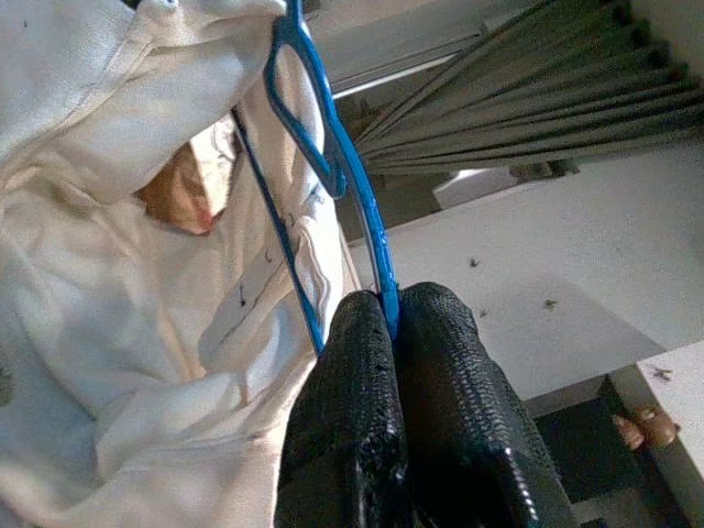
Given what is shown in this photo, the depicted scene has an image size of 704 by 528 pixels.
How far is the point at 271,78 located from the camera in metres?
0.15

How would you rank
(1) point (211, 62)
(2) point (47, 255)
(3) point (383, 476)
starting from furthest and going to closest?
1. (2) point (47, 255)
2. (1) point (211, 62)
3. (3) point (383, 476)

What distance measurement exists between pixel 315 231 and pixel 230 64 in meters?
0.07

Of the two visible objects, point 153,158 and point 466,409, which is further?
point 153,158

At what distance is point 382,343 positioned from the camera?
71 mm

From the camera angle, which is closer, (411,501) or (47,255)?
(411,501)

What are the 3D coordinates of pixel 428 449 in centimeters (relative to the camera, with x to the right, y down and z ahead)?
(1.1, 2.6, 6.0)

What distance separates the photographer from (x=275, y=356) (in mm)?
160

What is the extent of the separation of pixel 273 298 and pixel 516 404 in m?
0.12

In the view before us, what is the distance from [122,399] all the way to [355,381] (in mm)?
153

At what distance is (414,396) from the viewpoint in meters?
0.07

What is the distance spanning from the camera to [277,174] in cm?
17.3

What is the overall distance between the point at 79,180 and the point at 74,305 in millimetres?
62

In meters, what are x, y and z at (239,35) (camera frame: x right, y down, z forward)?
(-0.039, -0.076, 0.151)

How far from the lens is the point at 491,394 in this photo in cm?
6.1

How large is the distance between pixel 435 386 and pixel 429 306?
0.02m

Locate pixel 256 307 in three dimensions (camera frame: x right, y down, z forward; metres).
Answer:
(-0.037, 0.019, 0.172)

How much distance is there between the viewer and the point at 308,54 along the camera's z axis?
123 mm

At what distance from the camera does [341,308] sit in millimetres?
80

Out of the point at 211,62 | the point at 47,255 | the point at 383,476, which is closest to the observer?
the point at 383,476

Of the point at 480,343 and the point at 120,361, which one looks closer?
the point at 480,343

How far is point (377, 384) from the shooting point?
0.06 m

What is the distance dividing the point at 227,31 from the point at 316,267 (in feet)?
0.28
